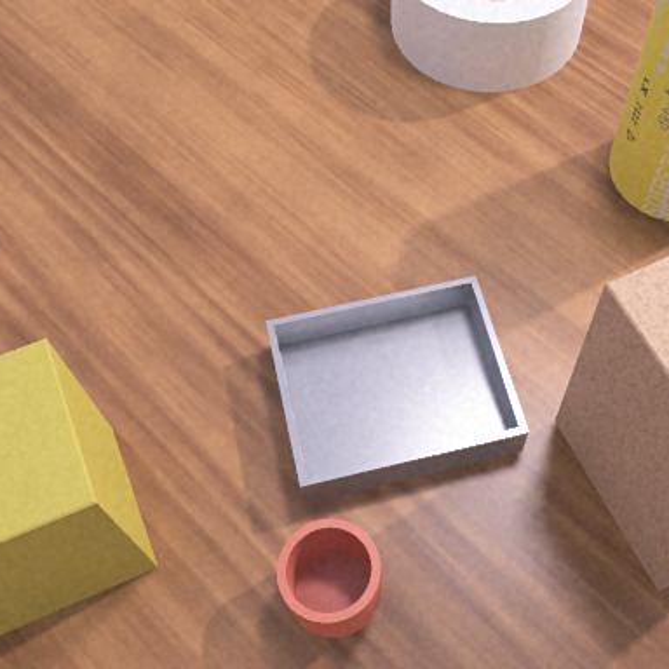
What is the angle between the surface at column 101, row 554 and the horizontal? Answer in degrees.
Approx. 90°
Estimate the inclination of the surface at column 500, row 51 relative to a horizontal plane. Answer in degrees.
Approx. 90°
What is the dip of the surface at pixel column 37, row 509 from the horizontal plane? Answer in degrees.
Approx. 0°
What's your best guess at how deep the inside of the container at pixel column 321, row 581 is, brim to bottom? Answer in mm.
Approx. 31 millimeters
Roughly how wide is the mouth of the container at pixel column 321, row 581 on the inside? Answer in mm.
Approx. 31 millimeters
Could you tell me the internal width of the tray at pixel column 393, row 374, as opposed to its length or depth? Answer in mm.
Approx. 71 millimeters
